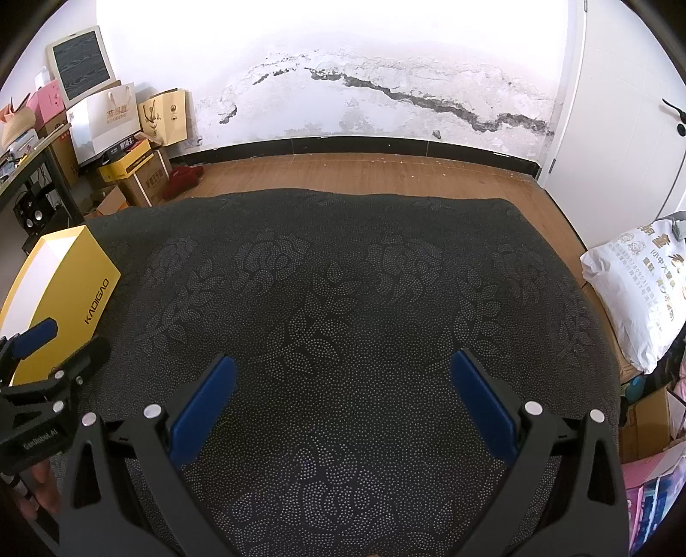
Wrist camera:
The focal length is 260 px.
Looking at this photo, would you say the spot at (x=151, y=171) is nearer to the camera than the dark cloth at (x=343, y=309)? no
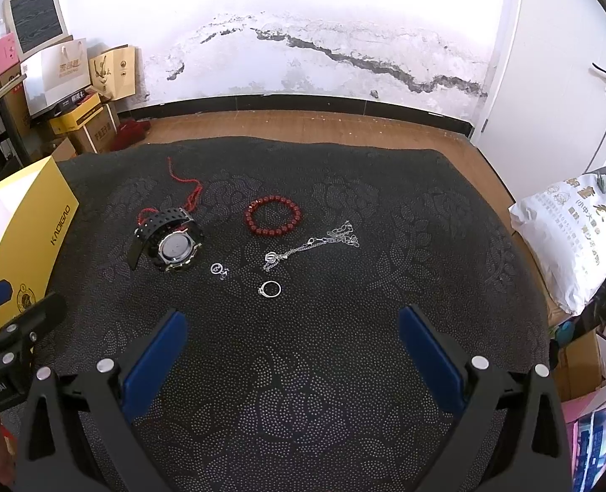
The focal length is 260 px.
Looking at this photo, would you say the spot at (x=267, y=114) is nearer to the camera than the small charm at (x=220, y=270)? no
